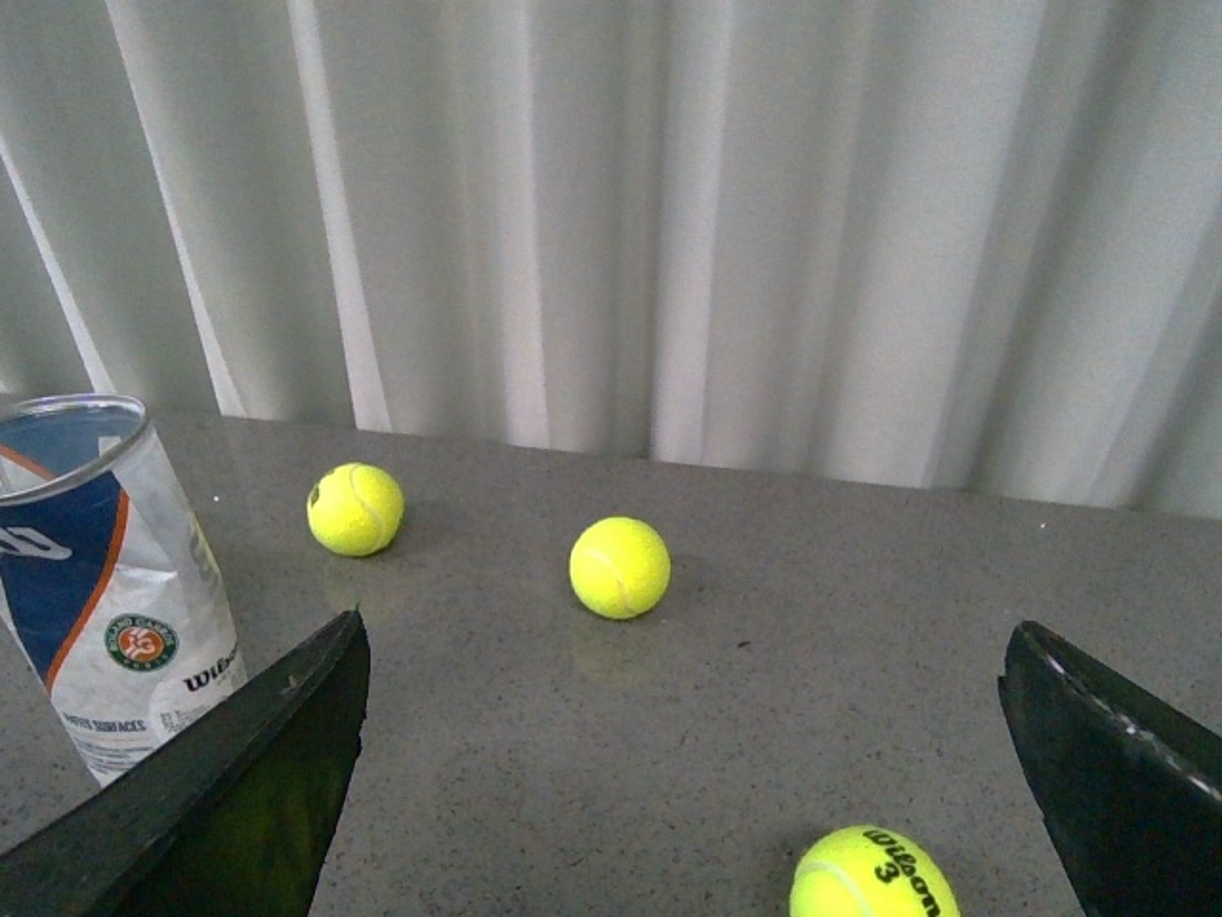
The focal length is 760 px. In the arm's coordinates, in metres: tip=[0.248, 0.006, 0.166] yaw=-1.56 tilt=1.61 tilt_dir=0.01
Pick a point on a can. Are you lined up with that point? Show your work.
Can: pixel (115, 575)
Going straight down, the gripper lands: below the image
Offset right in the image ≈ -0.202 m
Offset up in the image ≈ 0.157 m
Image right, in the arm's axes = (cos(yaw), sin(yaw)) = (cos(-1.56), sin(-1.56)) = (0.011, -1.000)
Image up, in the arm's axes = (-sin(yaw), cos(yaw)) = (1.000, 0.011)
Move = offset right * image right + offset up * image up = -0.202 * (0.011, -1.000) + 0.157 * (1.000, 0.011) = (0.155, 0.204) m
Target = tip + move = (0.248, 0.006) + (0.155, 0.204) = (0.403, 0.210) m
Distance to move = sqrt(0.155^2 + 0.204^2) = 0.256 m
Lined up (within 0.02 m)? 0.256 >= 0.02, so no
